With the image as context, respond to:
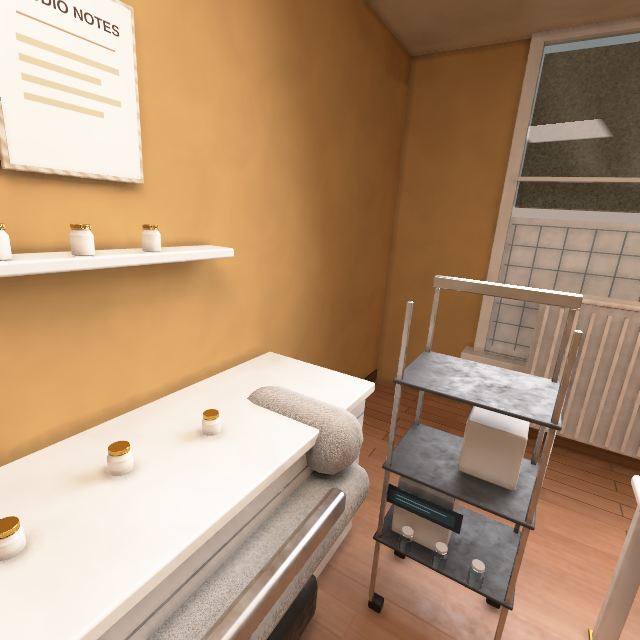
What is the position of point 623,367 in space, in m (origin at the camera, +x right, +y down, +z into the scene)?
(2.011, 0.315, 2.487)

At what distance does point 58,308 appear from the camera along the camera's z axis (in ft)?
3.956

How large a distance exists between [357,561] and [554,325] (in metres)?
2.026

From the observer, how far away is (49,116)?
105.4cm

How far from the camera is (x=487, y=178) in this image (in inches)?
120.29

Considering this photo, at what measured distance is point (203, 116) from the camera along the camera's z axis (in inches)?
60.24

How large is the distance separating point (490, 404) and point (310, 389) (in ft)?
2.576

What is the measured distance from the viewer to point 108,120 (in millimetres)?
1189

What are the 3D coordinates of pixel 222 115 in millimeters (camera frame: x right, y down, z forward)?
(-418, -877, 1610)

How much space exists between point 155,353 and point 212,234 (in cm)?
57.6

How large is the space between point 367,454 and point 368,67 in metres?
2.713

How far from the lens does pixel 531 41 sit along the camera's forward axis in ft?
8.740

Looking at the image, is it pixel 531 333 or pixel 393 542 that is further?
pixel 531 333

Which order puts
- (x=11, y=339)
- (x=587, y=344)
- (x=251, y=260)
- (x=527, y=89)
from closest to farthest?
(x=11, y=339) → (x=251, y=260) → (x=587, y=344) → (x=527, y=89)

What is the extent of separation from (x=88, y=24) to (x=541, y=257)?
9.955ft

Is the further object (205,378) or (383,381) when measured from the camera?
(383,381)

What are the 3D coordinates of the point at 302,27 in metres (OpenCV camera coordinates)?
(-0.090, -1.507, 1.935)

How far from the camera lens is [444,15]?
2.506 meters

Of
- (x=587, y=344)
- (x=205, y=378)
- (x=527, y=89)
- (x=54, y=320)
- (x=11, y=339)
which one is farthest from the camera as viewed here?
(x=527, y=89)

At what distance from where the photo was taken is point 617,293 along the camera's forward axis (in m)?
2.718

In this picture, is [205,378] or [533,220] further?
[533,220]

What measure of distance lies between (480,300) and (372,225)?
3.767 ft

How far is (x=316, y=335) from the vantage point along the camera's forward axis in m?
2.697
